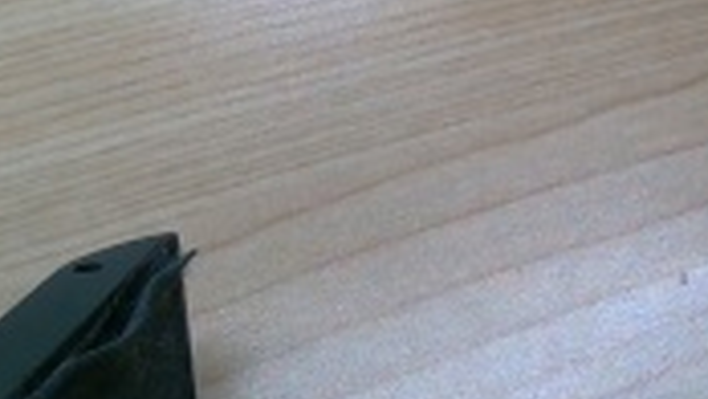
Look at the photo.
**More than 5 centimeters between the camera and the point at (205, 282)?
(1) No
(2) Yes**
2

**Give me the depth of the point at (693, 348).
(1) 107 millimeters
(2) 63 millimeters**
1

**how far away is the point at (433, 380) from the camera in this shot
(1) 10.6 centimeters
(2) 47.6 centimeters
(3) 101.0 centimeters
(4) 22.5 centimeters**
1

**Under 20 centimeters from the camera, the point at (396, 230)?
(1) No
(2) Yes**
2

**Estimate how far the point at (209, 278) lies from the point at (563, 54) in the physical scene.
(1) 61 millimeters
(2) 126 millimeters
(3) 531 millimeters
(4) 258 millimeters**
1

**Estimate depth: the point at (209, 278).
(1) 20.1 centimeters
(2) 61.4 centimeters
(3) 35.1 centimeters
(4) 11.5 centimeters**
4

